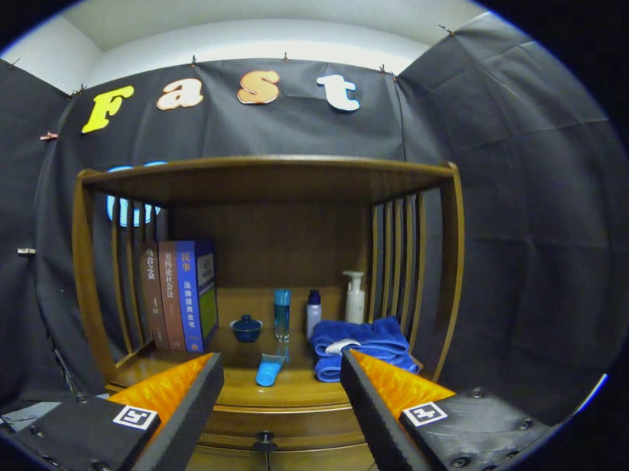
proximity winner the towel located at (x=364, y=345) vs point (x=300, y=115): towel located at (x=364, y=345)
proximity winner the wooden cabinet located at (x=267, y=290) vs point (x=235, y=190): point (x=235, y=190)
proximity winner point (x=219, y=294) vs point (x=153, y=306): point (x=153, y=306)
proximity winner point (x=334, y=190) vs point (x=241, y=395): point (x=241, y=395)
depth reading for point (x=177, y=350) (centimetres): 42.7
d(the towel located at (x=364, y=345), the wooden cabinet located at (x=267, y=290)) (centimetres): 33.1
